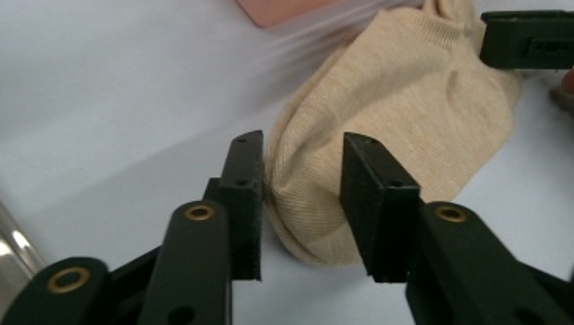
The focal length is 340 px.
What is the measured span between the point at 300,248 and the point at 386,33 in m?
0.093

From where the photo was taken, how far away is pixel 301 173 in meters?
0.105

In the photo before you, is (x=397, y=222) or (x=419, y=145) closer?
(x=397, y=222)

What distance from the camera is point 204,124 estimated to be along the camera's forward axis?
0.121m

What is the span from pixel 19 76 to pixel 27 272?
0.202 feet

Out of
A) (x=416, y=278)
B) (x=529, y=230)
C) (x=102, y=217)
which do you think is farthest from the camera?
(x=529, y=230)

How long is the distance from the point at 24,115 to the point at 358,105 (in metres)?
0.111

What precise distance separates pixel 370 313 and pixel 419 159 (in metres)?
0.061

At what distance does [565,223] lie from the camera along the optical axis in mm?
181

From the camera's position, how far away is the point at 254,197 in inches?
2.89

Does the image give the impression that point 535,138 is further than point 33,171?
Yes

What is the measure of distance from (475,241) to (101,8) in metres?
0.140

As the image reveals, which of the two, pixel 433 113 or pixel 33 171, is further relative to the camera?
pixel 433 113

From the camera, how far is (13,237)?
8.5 centimetres

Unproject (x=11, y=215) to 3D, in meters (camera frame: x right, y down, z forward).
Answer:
(-0.075, 0.014, 0.088)

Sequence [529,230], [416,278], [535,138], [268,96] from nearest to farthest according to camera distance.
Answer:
[416,278], [268,96], [529,230], [535,138]

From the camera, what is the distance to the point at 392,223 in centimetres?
7.6

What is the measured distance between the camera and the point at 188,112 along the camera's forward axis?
0.121 m

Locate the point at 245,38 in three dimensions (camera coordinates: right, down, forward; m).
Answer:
(-0.018, -0.054, 0.145)

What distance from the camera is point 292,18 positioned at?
0.156 metres

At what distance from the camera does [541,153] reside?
198 mm

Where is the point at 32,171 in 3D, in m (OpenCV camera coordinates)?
(-0.073, 0.003, 0.093)

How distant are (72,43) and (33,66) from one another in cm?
1.6
